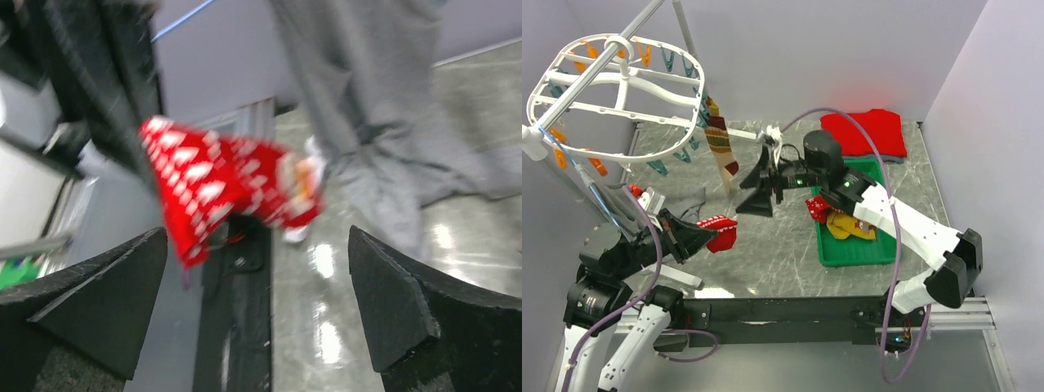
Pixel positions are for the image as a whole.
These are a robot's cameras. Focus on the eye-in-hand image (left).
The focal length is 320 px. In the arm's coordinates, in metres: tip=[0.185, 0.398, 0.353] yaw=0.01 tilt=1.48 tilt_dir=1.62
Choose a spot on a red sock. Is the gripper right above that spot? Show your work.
Red sock: at (216, 188)
Where the gripper would land: (365, 345)
Error right in the image ≈ -0.028 m
Error up in the image ≈ 0.037 m
Image right, in the arm's axes = (cos(yaw), sin(yaw)) = (cos(0.01), sin(0.01)) = (1.000, 0.010)
Image up, in the arm's axes = (-sin(yaw), cos(yaw)) = (-0.010, 1.000)
Move = error right * image right + error up * image up = -0.028 * (1.000, 0.010) + 0.037 * (-0.010, 1.000) = (-0.028, 0.037) m
Target = tip + move = (0.185, 0.398) + (-0.028, 0.037) = (0.157, 0.435) m
Distance to move = sqrt((-0.028)^2 + 0.037^2) = 0.046 m
Lined up (within 0.02 m)? 0.046 >= 0.02, so no
